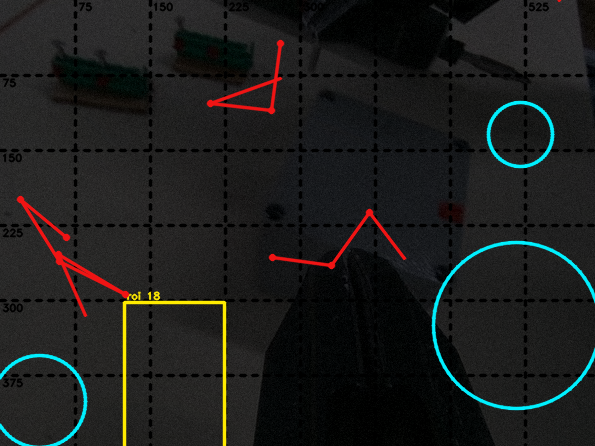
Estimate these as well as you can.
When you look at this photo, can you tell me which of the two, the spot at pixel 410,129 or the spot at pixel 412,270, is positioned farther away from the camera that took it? the spot at pixel 410,129
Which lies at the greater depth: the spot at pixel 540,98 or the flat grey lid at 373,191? the spot at pixel 540,98
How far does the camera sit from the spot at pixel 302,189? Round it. 0.14 m
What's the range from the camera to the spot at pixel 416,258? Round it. 0.13 m
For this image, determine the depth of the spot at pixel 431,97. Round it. 0.27 m
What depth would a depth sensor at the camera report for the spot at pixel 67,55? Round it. 0.21 m
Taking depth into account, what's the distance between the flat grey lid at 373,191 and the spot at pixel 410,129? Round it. 0.04 m
